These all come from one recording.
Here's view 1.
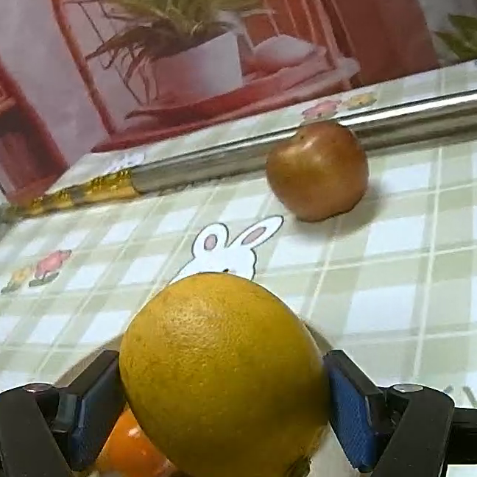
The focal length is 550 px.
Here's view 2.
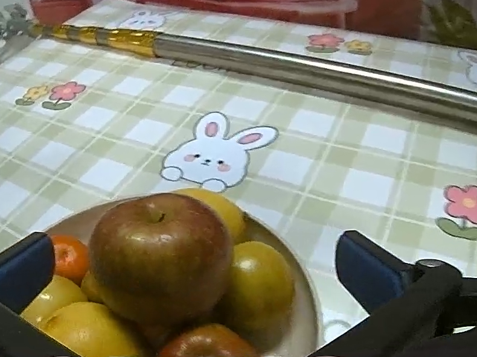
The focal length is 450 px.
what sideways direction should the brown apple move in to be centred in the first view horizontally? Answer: Left.
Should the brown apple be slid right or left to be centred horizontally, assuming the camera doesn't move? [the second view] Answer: Right.
